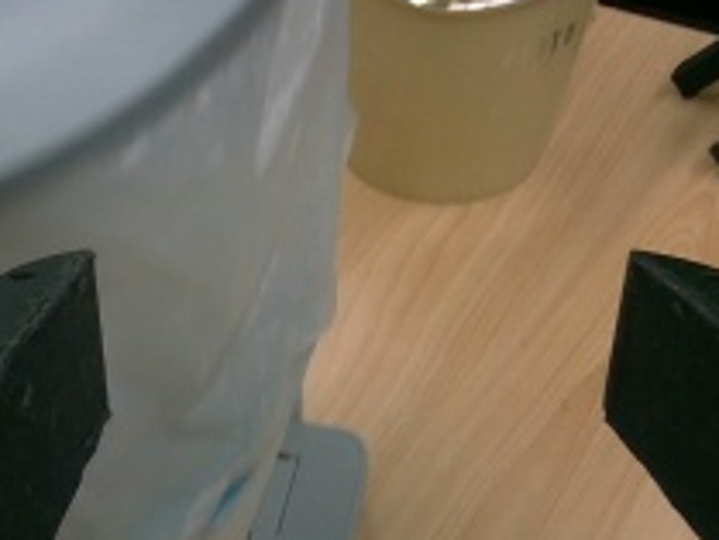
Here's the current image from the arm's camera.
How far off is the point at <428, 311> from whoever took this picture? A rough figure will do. 395mm.
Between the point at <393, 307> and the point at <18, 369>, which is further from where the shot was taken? The point at <393, 307>.
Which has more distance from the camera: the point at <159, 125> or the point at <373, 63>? The point at <373, 63>.
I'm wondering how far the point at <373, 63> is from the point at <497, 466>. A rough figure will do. 213mm.
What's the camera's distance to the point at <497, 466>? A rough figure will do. 332mm.
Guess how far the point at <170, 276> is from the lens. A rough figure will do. 126mm.
